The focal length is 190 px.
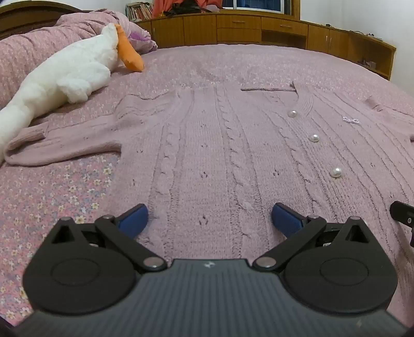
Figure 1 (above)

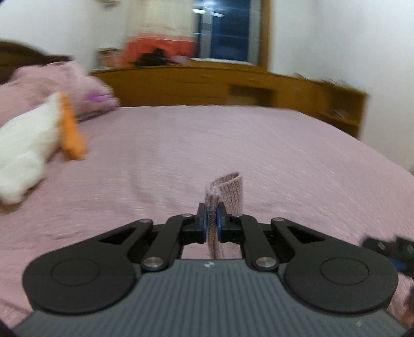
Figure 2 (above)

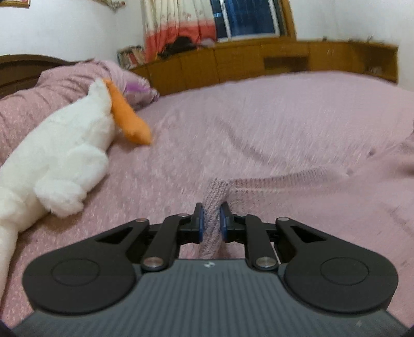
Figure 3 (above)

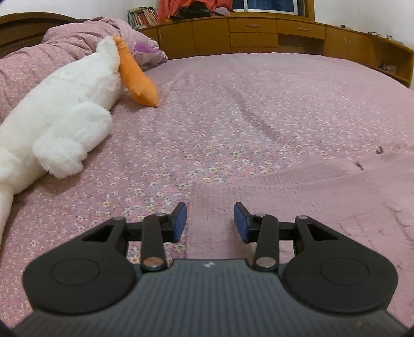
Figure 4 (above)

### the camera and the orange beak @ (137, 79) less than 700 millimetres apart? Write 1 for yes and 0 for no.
1

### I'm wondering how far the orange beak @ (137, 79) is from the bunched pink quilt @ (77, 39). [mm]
414 millimetres

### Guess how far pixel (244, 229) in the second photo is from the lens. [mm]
86 millimetres

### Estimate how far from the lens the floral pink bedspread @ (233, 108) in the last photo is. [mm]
423 millimetres

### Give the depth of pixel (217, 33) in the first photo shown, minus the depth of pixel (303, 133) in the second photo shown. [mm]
1081 millimetres

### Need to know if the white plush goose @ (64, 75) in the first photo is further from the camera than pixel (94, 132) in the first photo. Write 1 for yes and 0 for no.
1

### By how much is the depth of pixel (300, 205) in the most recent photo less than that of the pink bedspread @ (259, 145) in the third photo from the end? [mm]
519 millimetres

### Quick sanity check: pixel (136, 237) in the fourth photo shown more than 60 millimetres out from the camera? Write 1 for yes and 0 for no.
1

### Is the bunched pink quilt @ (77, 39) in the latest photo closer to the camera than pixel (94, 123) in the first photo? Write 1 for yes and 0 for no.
0

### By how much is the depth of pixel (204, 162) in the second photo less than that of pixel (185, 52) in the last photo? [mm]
1391 millimetres

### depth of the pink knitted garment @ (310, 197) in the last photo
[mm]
207 millimetres

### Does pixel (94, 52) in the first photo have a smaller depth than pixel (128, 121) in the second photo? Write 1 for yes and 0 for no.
1

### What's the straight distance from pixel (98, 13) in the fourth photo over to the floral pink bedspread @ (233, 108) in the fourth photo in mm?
1937 millimetres

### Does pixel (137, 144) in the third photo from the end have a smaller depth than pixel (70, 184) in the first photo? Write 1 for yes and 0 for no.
0

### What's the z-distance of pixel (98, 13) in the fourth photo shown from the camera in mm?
1231 millimetres

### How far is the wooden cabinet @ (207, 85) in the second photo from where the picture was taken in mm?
2251 millimetres

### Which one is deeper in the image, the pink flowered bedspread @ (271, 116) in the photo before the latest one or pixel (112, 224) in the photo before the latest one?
the pink flowered bedspread @ (271, 116) in the photo before the latest one

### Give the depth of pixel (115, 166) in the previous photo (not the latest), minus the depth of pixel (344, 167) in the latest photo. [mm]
202 millimetres

